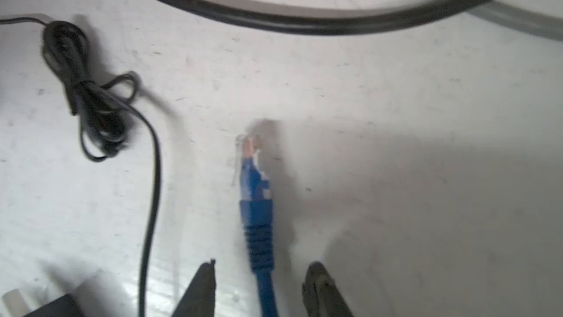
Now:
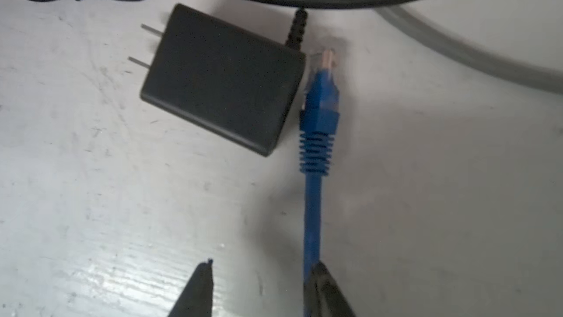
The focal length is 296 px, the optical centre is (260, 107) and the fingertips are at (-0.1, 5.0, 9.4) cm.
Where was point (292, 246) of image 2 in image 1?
[316, 224]
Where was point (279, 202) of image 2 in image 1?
[304, 179]
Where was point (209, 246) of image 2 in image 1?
[231, 223]
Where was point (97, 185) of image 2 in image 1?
[125, 162]
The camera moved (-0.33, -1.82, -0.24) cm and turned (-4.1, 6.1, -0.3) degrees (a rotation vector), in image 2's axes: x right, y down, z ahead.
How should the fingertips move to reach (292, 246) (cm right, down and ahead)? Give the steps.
Match in image 1: (316, 224)
Lens distortion: small
Without the rotation = (316, 224) rotated by (4.1, -6.1, 0.3) degrees = (282, 199)
Disparity in y = 199 − 246 = -47 px
Pixels from centre = 199 − 107 = 92 px
Depth = (focal length × move down − pixels from centre × move ahead) / disparity = (296 × (-1.82) − 92 × (-0.24)) / (-47) = (-538.72 − (-22.08)) / (-47) = -516.64 / (-47) = 11.0 cm
Right of the camera ≈ 1.2 cm
Down from the camera ≈ 4.8 cm
From the fingertips = (right, down, depth) − fingertips = (1.2, 4.8, 11.0) − (-0.1, 5.0, 9.4) = (1.3, -0.2, 1.6) cm
Would the fingertips close on that exact spot? maybe
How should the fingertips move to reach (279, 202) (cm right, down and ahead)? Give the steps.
Match in image 1: (304, 179)
Lens distortion: small
Without the rotation = (304, 179) rotated by (4.1, -6.1, 0.3) degrees = (271, 156)
Disparity in y = 156 − 202 = -46 px
Pixels from centre = 156 − 107 = 49 px
Depth = (focal length × move down − pixels from centre × move ahead) / disparity = (296 × (-1.82) − 49 × (-0.24)) / (-46) = (-538.72 − (-11.76)) / (-46) = -526.96 / (-46) = 11.5 cm
Right of the camera ≈ 0.7 cm
Down from the camera ≈ 3.4 cm
From the fingertips = (right, down, depth) − fingertips = (0.7, 3.4, 11.5) − (-0.1, 5.0, 9.4) = (0.8, -1.6, 2.1) cm
Would the fingertips close on that exact spot? no
